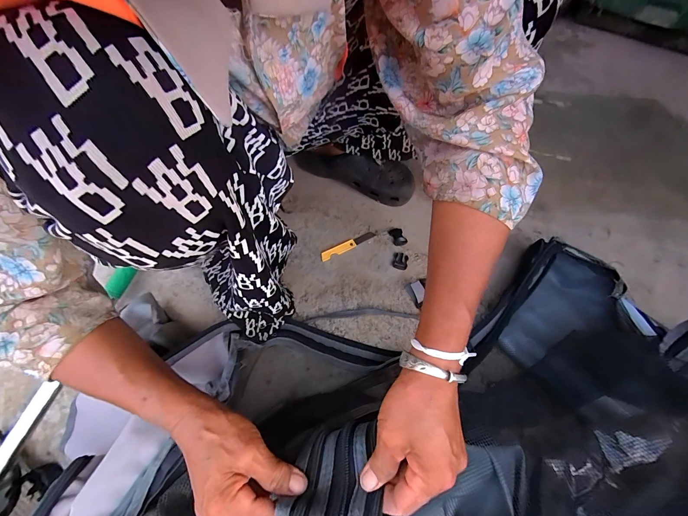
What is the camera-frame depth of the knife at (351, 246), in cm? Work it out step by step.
Edge pixels: (320, 257), (375, 233)
True span across the line of sight: about 11.3 cm
Span in the image = sqrt((375 - 320)^2 + (257 - 233)^2) = 60 px
Focal length: about 300 px
Distance from the camera = focal length * true span / span in the image = 300 * 11.3 / 60 = 56.5 cm
